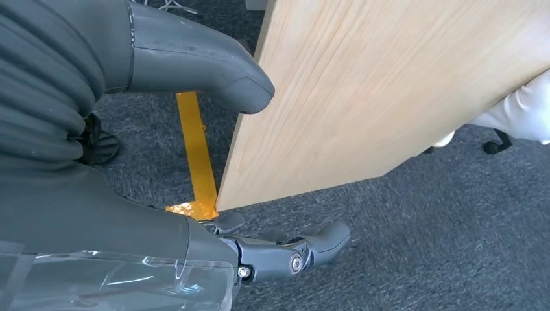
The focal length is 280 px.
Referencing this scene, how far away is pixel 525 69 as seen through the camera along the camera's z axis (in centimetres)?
48.3

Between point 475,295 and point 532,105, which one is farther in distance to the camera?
point 475,295

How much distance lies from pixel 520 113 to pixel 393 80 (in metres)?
0.311

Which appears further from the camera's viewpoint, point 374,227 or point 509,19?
point 374,227

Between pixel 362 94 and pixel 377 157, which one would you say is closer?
pixel 362 94

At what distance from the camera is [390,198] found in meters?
0.918

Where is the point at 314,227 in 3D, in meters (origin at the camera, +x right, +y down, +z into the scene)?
(0.121, 0.201, 0.826)

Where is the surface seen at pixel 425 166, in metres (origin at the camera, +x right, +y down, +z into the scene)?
(0.546, 0.028, 1.004)

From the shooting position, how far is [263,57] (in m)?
0.294

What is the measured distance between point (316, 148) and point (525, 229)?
935 millimetres

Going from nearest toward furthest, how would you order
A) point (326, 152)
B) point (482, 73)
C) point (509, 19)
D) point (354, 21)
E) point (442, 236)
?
1. point (354, 21)
2. point (509, 19)
3. point (482, 73)
4. point (326, 152)
5. point (442, 236)

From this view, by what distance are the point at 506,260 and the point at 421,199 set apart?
1.083 ft

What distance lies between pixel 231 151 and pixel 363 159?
38.4 cm

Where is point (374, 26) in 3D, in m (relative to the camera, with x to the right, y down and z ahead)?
(0.107, -0.141, 0.295)

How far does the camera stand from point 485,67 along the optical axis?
44.0 centimetres

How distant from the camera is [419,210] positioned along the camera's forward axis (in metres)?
0.919

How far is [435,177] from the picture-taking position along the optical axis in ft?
3.253

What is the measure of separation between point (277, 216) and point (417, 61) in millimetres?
565

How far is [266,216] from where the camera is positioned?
0.811 metres

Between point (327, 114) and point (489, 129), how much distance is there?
42.49 inches

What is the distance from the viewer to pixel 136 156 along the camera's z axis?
2.661 feet

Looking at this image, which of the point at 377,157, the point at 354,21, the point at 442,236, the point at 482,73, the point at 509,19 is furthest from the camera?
the point at 442,236

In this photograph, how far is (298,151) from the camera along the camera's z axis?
0.554m
